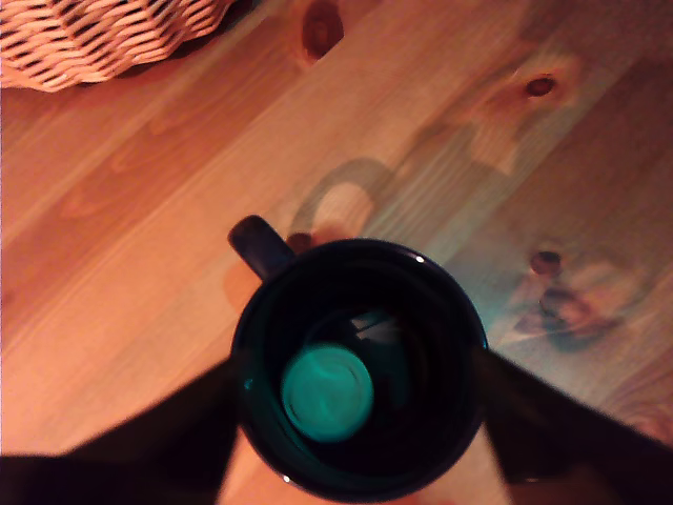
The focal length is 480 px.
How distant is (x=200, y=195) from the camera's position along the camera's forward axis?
27.3 cm

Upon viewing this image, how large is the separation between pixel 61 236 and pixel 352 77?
19.1cm

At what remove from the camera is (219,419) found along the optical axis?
10.8 cm

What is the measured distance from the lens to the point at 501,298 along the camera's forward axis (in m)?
0.248

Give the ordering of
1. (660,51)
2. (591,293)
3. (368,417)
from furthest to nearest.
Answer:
(660,51) → (591,293) → (368,417)

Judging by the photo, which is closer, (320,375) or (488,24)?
(320,375)

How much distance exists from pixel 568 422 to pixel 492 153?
0.207 meters

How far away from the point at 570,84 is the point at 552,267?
11.1 cm

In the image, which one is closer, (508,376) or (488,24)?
(508,376)

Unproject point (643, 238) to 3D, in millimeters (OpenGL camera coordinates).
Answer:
(161, 8, -252)

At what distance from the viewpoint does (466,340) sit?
153 mm

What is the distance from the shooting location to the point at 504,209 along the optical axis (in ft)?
0.853

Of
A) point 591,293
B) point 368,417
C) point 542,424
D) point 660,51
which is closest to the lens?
point 542,424

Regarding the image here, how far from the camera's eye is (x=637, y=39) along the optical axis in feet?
0.930

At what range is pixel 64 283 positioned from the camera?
0.863 ft

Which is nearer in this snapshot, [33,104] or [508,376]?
[508,376]

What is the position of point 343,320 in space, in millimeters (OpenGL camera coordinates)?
(4, -29, -206)

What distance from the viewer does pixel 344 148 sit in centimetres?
27.5

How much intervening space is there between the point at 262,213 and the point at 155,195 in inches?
2.49

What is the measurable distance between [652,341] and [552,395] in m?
0.179

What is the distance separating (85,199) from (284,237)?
118 millimetres

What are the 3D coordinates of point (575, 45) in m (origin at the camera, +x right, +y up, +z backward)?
(0.142, 0.123, -0.285)

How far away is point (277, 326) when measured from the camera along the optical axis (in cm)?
17.6
